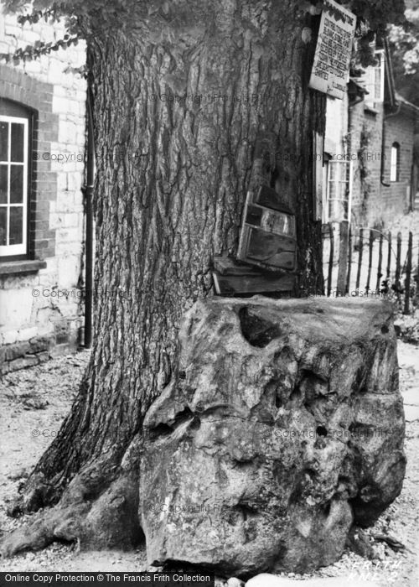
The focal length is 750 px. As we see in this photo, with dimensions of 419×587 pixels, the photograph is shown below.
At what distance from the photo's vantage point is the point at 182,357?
3.51m

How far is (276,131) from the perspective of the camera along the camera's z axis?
3910mm

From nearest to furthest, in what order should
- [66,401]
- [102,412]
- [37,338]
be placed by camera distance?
[102,412] → [66,401] → [37,338]

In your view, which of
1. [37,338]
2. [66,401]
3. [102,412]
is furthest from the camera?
[37,338]

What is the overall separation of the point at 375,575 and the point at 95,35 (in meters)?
3.05

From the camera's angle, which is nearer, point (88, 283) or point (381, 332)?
point (381, 332)

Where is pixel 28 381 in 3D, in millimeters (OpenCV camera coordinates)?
(-1832, 897, 7590)

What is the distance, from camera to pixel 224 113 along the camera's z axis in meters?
3.79

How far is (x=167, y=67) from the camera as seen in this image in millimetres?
3785

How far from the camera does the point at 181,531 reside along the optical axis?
3.30m

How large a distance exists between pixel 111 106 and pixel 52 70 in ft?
14.3

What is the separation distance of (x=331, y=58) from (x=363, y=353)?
1.67m

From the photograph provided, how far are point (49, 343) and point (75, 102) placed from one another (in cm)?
270

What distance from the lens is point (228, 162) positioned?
12.5 ft

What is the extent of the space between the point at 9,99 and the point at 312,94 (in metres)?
4.29

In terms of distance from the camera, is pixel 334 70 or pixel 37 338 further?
pixel 37 338

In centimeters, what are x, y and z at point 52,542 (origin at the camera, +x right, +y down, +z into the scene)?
(-79, 125, 375)

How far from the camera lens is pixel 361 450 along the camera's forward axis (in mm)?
3652

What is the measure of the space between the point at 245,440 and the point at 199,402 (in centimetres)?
27

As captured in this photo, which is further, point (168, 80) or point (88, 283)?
point (88, 283)

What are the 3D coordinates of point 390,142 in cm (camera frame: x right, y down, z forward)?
(517, -430, 2141)

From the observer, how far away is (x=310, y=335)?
3.47 meters

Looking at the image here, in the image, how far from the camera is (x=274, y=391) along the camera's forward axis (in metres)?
3.40
